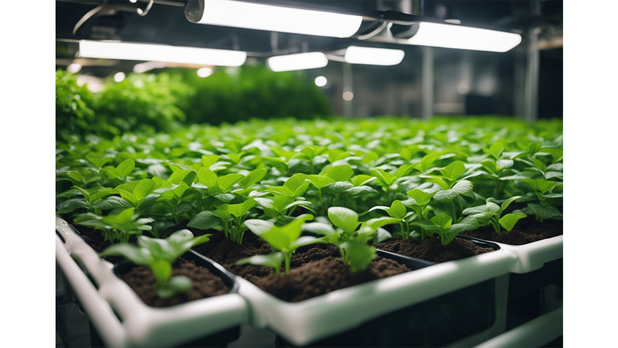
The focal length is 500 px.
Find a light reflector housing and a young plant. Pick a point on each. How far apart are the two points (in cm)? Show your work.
Light reflector housing: at (160, 53), depth ≈ 142.6 cm
Young plant: at (160, 258), depth ≈ 50.1 cm
Difference in the image plane ≈ 51.0 cm
Depth difference = 142.6 - 50.1 = 92.5 cm
Distance = √(difference in the image plane² + depth difference²) = √(51.0² + 92.5²) = 105.6 cm
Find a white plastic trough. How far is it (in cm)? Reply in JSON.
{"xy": [375, 298], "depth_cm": 49.3}
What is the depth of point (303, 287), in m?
0.529
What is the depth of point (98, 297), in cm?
50.9
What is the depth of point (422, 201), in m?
0.656
